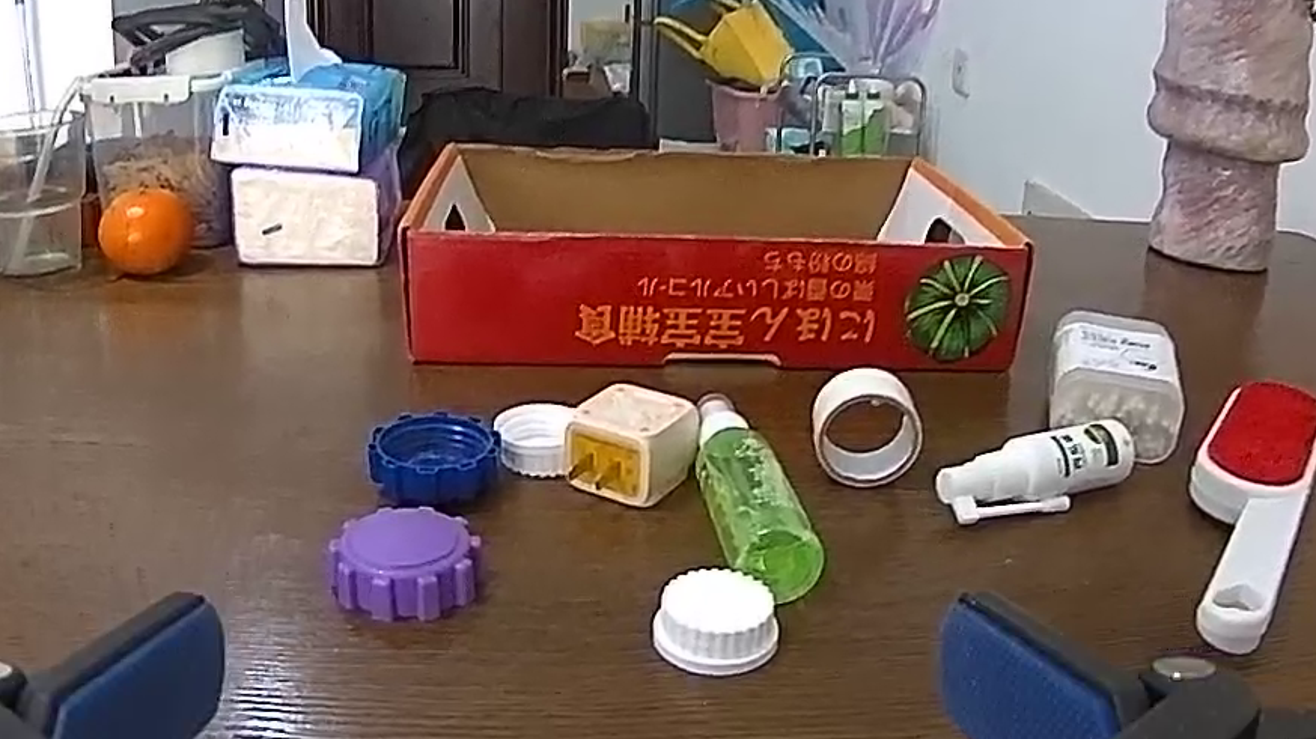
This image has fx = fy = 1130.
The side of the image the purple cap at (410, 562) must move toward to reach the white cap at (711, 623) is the right.
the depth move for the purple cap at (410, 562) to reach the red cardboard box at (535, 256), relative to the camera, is farther
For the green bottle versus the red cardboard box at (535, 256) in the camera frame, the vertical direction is down.
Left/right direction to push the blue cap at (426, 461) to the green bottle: right.
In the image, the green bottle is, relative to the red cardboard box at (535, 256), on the right.
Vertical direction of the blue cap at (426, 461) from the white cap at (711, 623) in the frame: up
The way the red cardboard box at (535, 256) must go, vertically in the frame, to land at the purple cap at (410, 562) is down.
